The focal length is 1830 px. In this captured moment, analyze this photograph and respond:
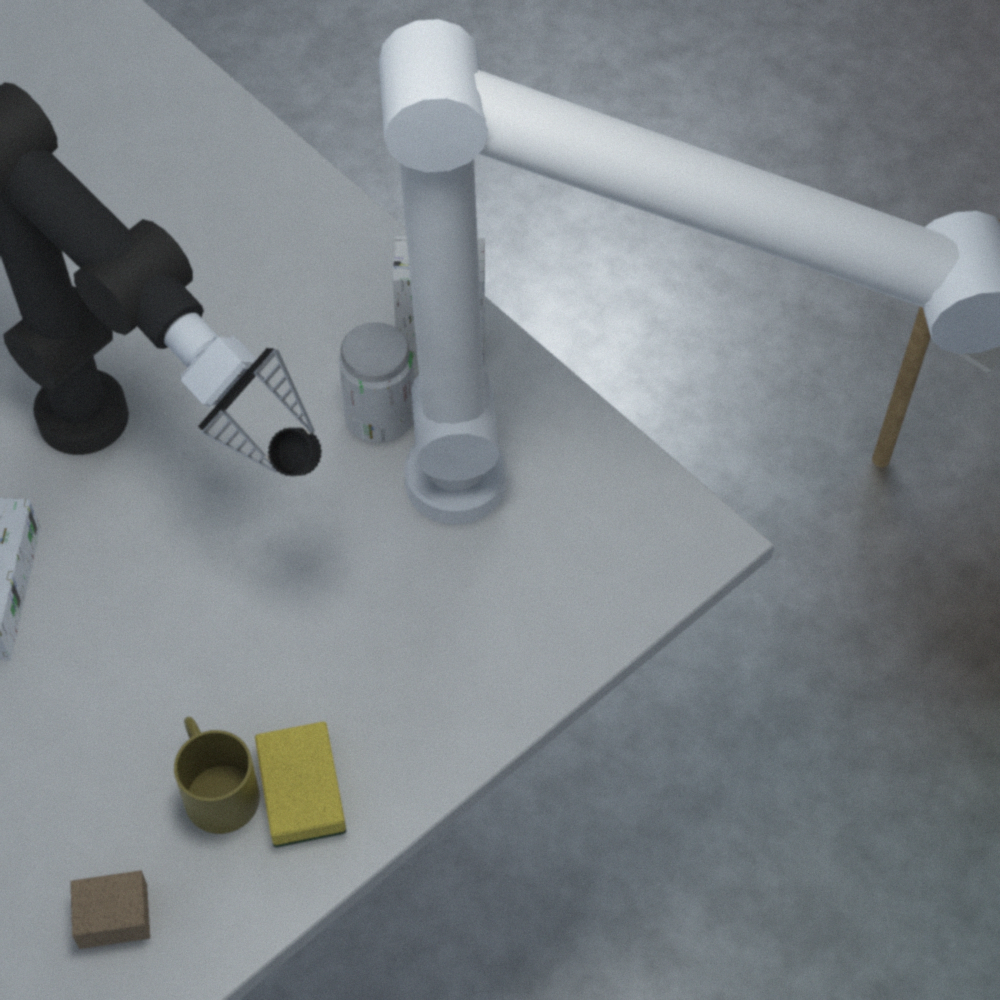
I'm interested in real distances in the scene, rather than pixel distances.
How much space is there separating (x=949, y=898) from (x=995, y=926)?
6.8 centimetres

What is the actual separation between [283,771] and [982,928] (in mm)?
1103

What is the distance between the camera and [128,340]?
84.52 inches

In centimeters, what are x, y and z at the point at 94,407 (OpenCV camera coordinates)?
(-45.1, -10.3, 202.9)

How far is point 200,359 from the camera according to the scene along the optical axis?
1.738 meters

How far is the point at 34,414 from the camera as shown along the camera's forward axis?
2.047m

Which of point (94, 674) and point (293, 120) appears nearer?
point (94, 674)

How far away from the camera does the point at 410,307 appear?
6.673 ft

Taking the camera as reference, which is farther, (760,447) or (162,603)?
(760,447)

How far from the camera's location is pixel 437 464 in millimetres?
1922

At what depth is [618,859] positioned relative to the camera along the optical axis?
2483 mm

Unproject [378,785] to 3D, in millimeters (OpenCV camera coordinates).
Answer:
(-122, 287, 1836)

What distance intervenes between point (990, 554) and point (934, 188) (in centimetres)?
74.8

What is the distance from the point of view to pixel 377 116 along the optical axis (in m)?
3.255

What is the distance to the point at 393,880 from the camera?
2.464 m

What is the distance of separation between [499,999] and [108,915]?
795mm

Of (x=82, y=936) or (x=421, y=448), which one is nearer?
(x=82, y=936)
